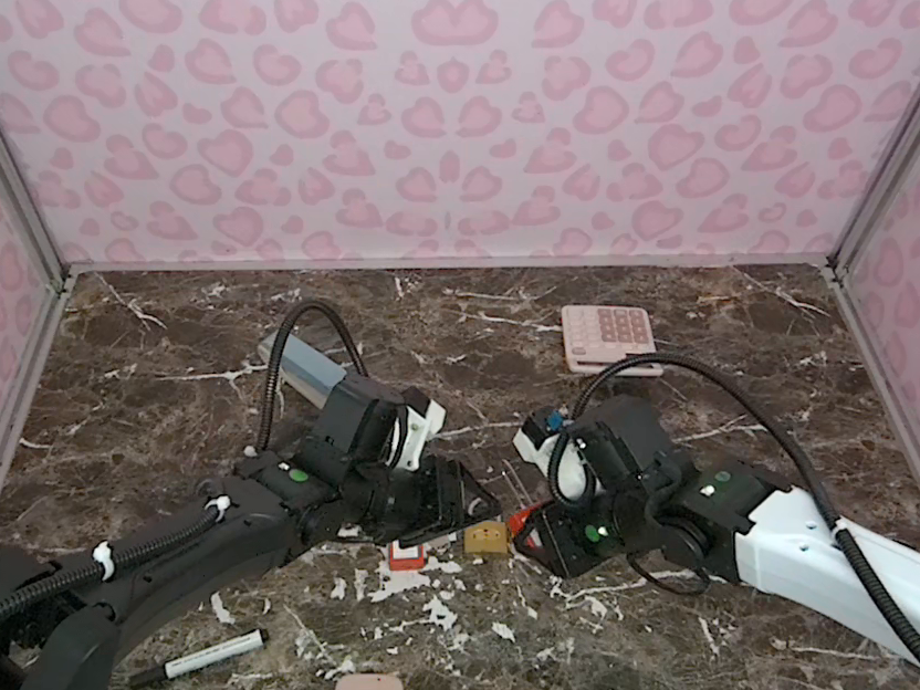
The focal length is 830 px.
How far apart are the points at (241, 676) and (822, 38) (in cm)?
98.4
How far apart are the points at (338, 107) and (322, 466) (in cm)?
55.9
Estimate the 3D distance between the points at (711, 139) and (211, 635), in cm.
88.0
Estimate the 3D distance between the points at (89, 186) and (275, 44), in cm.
35.8
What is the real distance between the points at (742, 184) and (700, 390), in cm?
30.8
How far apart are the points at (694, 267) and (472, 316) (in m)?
0.345
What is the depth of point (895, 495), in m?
0.988
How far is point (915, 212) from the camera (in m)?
1.118
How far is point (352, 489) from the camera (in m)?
0.709
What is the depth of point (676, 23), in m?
0.986
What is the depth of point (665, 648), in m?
0.870
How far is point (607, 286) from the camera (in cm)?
120.6
